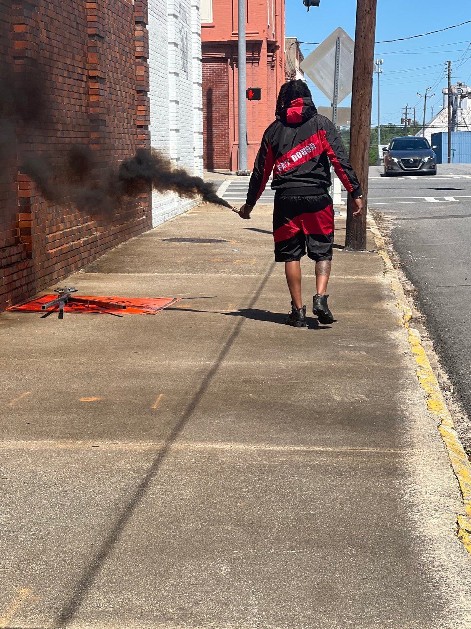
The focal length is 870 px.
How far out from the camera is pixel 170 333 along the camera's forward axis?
7.22 meters

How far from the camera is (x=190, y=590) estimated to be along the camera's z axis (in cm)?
314

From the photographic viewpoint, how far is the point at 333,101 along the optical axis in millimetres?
14510

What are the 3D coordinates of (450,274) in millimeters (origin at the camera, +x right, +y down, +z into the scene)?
(2671, -491, 10911)

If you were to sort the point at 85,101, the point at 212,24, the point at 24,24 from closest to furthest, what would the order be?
the point at 24,24, the point at 85,101, the point at 212,24

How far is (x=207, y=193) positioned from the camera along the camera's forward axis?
355 inches

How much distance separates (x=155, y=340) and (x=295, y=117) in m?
2.19

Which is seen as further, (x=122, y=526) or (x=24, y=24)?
(x=24, y=24)

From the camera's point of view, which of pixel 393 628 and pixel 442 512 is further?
pixel 442 512

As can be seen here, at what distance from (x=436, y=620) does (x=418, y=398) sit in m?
2.57

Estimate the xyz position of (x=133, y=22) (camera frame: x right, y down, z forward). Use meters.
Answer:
(-1.55, -4.44, 13.39)

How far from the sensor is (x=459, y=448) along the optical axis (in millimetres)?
4622

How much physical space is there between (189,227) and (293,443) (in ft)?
37.1

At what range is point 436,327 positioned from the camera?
7.96 m

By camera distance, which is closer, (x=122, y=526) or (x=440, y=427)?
(x=122, y=526)

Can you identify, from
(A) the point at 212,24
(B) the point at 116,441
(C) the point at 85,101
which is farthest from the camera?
(A) the point at 212,24

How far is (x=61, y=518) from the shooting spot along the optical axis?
3.72 meters

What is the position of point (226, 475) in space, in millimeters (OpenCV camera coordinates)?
(-45, 774, 4179)

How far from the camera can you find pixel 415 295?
9705 millimetres

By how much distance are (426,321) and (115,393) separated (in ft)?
12.5

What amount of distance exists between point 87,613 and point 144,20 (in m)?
12.1

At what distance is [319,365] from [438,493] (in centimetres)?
231

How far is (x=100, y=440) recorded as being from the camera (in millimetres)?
4674
